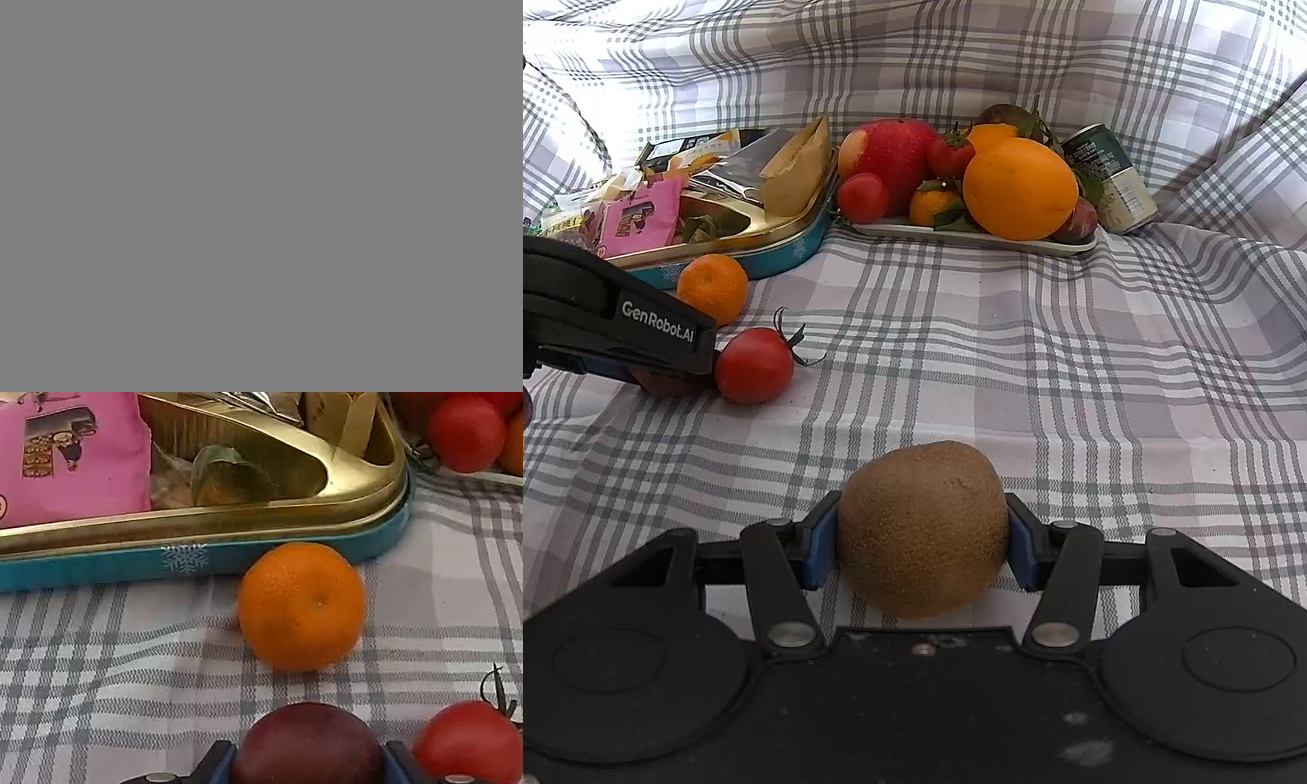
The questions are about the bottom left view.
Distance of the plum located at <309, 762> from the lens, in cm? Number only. 12.6
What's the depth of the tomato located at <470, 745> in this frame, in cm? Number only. 14.7
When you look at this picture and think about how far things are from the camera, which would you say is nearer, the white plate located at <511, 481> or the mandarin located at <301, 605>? mandarin
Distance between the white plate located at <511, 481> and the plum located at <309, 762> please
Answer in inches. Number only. 7.1
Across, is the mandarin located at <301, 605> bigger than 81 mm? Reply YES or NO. NO
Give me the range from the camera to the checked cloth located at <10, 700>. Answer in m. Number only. 0.168
